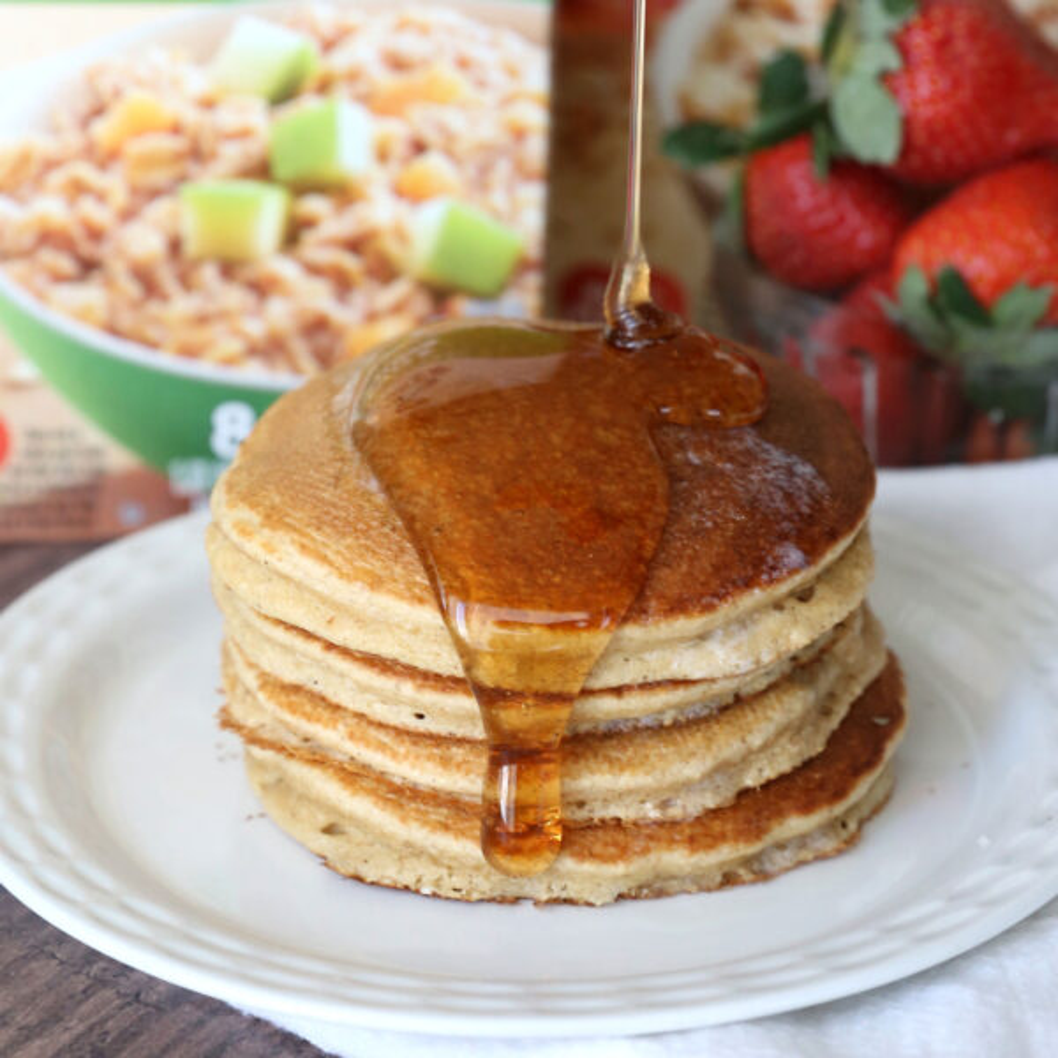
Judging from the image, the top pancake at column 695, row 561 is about 4.1 in long.
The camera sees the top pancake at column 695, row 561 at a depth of 13.5 in.
